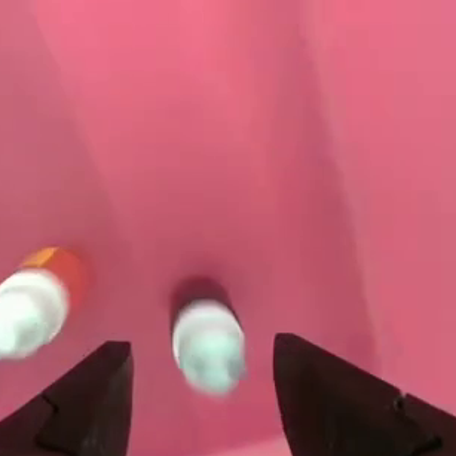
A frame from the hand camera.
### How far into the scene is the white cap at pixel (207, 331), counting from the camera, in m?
0.115m from the camera.

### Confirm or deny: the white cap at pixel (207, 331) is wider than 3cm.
no

